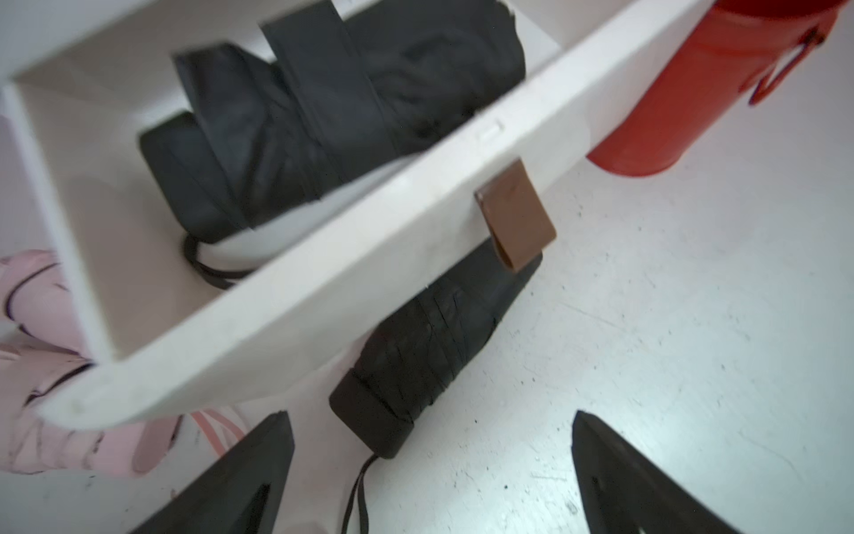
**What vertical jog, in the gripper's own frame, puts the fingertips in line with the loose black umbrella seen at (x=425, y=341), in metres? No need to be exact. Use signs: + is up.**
-0.03

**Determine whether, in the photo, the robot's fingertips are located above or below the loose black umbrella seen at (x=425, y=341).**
below

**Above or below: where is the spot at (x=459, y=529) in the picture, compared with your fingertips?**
below

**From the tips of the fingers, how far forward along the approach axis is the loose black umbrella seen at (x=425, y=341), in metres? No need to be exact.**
0.08

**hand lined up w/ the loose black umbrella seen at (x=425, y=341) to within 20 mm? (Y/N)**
N

